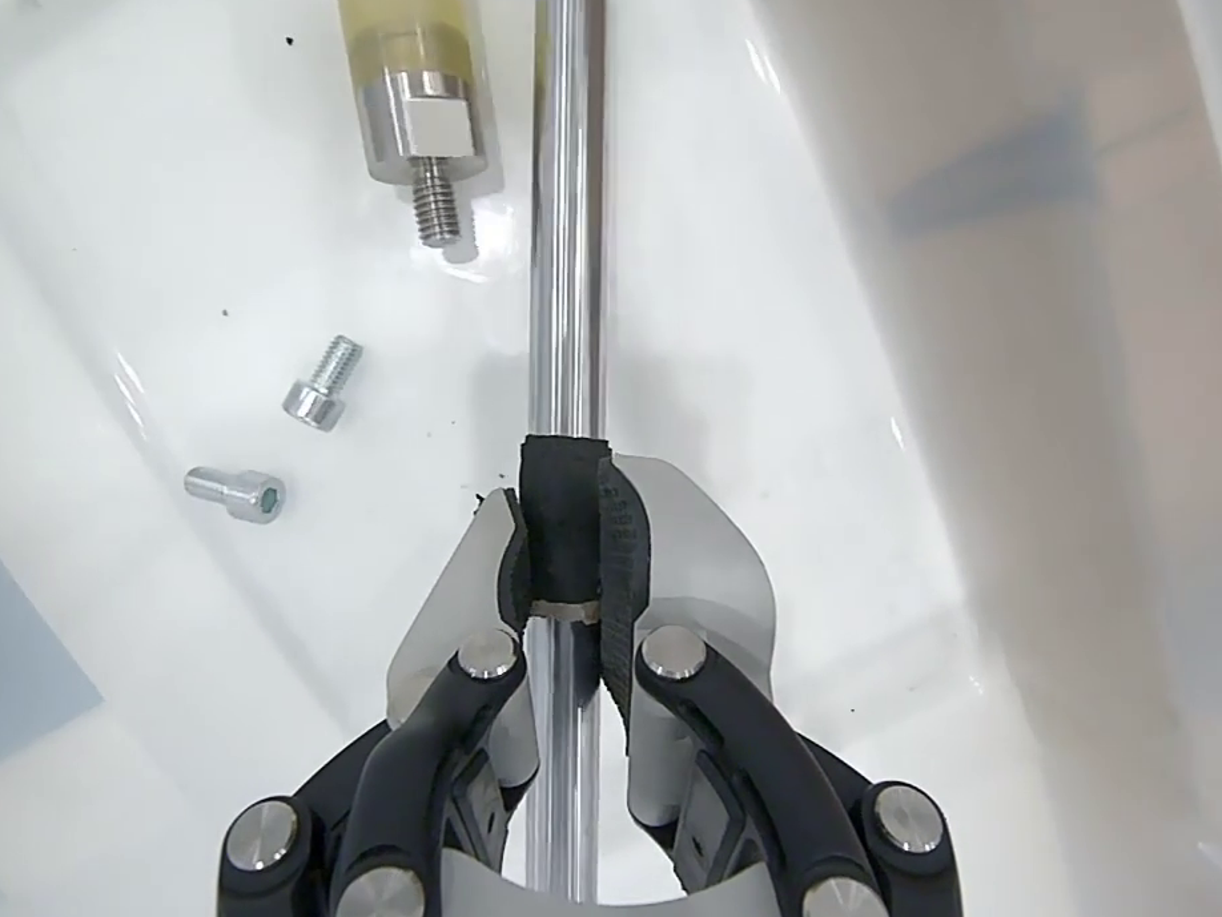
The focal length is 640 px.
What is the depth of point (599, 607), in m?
0.122
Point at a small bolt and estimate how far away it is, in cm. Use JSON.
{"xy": [316, 401], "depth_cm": 15.7}
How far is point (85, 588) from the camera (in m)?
0.168
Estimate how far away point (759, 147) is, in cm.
14.9
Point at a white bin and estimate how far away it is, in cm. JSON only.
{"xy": [972, 298], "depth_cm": 13.7}
